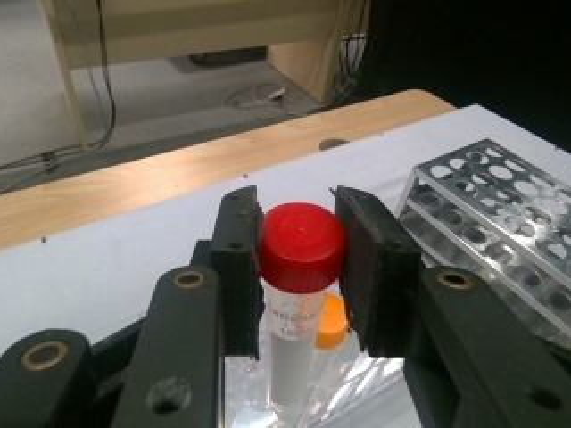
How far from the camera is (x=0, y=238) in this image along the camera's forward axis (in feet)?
1.10

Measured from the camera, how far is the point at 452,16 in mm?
1198

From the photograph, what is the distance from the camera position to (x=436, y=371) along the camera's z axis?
2.89 inches

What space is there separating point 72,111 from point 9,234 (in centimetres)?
129.9

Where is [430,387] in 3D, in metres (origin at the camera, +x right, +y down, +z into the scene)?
(0.026, 0.032, 0.072)

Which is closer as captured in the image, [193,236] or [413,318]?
[413,318]

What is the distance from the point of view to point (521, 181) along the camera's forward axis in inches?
12.98

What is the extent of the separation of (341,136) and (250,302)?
1.560 feet

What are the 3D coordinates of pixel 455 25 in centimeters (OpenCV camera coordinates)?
(50.9, -56.6, 119.9)

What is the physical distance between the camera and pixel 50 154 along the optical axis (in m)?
1.50

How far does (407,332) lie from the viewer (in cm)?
8.1

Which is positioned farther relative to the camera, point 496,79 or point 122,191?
point 496,79

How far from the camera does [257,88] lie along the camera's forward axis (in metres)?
2.08

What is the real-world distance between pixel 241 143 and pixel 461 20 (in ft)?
3.33

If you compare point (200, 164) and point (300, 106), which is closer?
point (200, 164)

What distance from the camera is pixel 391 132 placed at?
51.3 centimetres

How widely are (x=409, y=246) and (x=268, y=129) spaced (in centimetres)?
46.5

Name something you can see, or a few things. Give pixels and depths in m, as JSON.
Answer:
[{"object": "red-capped tube", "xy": [298, 268], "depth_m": 0.090}]
